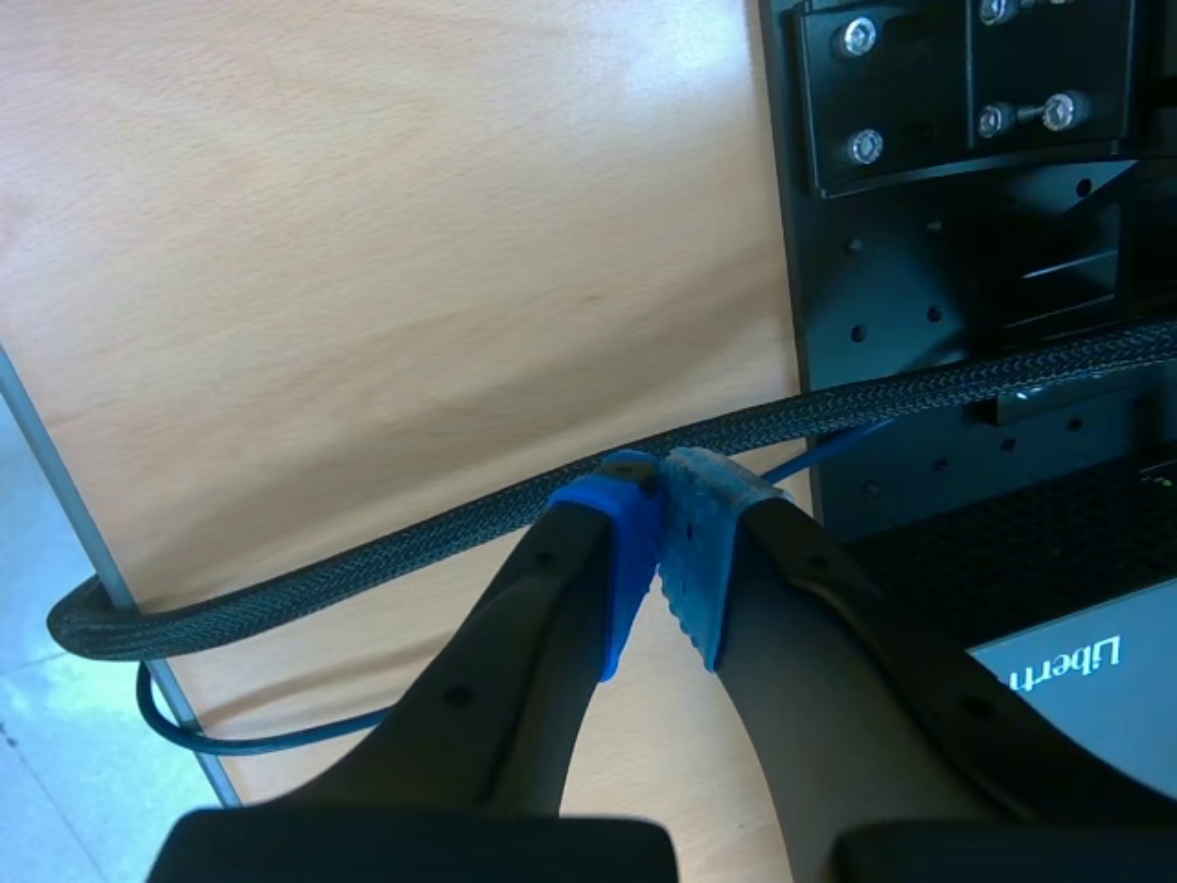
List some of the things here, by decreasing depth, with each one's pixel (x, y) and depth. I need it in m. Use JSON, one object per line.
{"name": "black perforated metal plate", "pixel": [981, 573], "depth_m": 0.249}
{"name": "black metal bracket", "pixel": [960, 179], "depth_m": 0.239}

